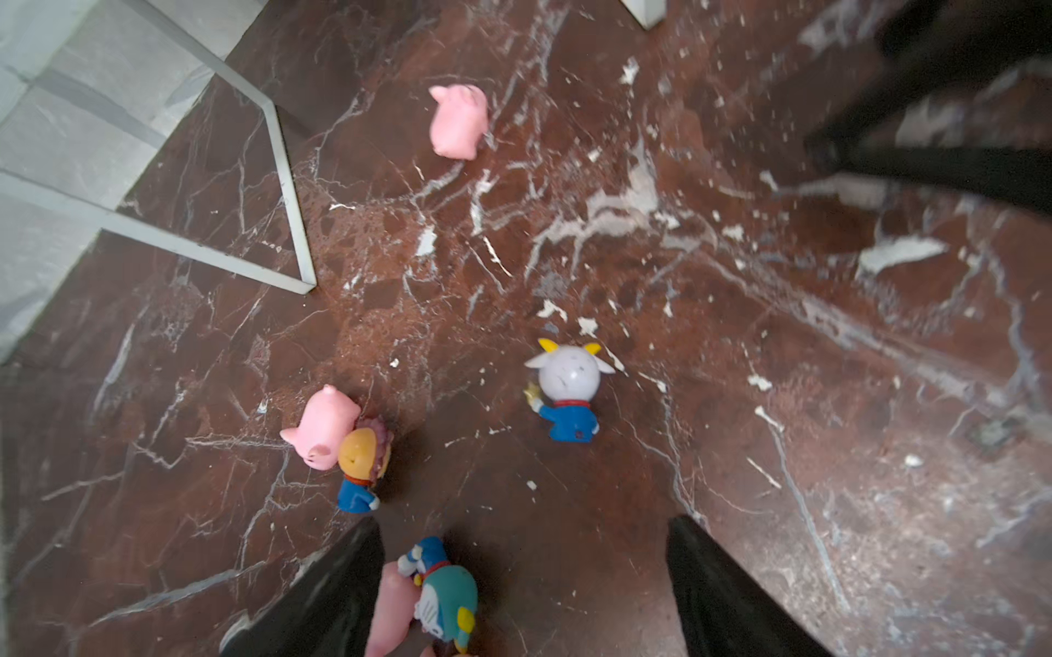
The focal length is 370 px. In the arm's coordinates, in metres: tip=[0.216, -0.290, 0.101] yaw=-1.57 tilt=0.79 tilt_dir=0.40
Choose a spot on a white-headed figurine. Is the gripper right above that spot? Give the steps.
White-headed figurine: at (567, 366)
Where the gripper would land: (591, 485)
Gap right in the image ≈ -0.004 m
Gap up in the image ≈ 0.052 m
Image right, in the arm's axes = (cos(yaw), sin(yaw)) = (cos(-1.57), sin(-1.57)) = (0.001, -1.000)
Image up, in the arm's axes = (-sin(yaw), cos(yaw)) = (1.000, 0.001)
Move = gap right · image right + gap up · image up = -0.004 · (0.001, -1.000) + 0.052 · (1.000, 0.001) = (0.052, 0.004) m
New position = tip + move = (0.216, -0.290) + (0.052, 0.004) = (0.268, -0.286) m
Distance to move = √(0.052² + 0.004²) = 0.052 m
Lined up (within 0.02 m)? 0.052 ≥ 0.02, so no
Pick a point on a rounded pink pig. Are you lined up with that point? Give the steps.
Rounded pink pig: at (458, 126)
Where the gripper would land: (591, 485)
Gap right in the image ≈ -0.069 m
Gap up in the image ≈ 0.196 m
Image right, in the arm's axes = (cos(yaw), sin(yaw)) = (cos(-1.57), sin(-1.57)) = (0.001, -1.000)
Image up, in the arm's axes = (-sin(yaw), cos(yaw)) = (1.000, 0.001)
Move = gap right · image right + gap up · image up = -0.069 · (0.001, -1.000) + 0.196 · (1.000, 0.001) = (0.196, 0.069) m
New position = tip + move = (0.216, -0.290) + (0.196, 0.069) = (0.412, -0.221) m
Distance to move = √(0.196² + 0.069²) = 0.208 m
Lined up (within 0.02 m)? 0.208 ≥ 0.02, so no
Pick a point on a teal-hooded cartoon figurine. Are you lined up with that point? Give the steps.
Teal-hooded cartoon figurine: at (447, 605)
Where the gripper would land: (591, 485)
Gap right in the image ≈ -0.064 m
Gap up in the image ≈ -0.048 m
Image right, in the arm's axes = (cos(yaw), sin(yaw)) = (cos(-1.57), sin(-1.57)) = (0.001, -1.000)
Image up, in the arm's axes = (-sin(yaw), cos(yaw)) = (1.000, 0.001)
Move = gap right · image right + gap up · image up = -0.064 · (0.001, -1.000) + (-0.048) · (1.000, 0.001) = (-0.048, 0.064) m
New position = tip + move = (0.216, -0.290) + (-0.048, 0.064) = (0.168, -0.226) m
Distance to move = √((-0.048)² + 0.064²) = 0.080 m
Lined up (within 0.02 m)? 0.080 ≥ 0.02, so no
